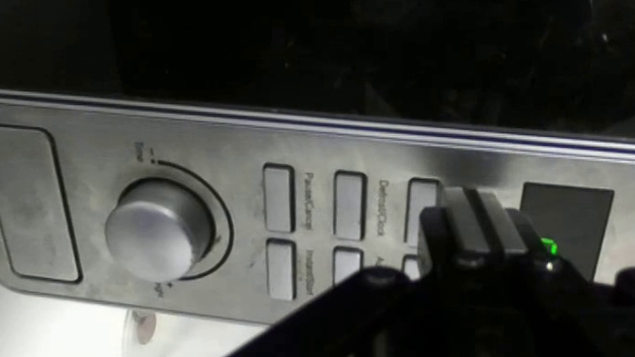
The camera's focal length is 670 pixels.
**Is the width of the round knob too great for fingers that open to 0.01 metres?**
Yes

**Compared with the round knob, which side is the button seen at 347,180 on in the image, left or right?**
right

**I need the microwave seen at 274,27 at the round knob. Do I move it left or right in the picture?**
left

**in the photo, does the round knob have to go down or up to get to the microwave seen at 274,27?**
up

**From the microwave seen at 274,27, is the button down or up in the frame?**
down

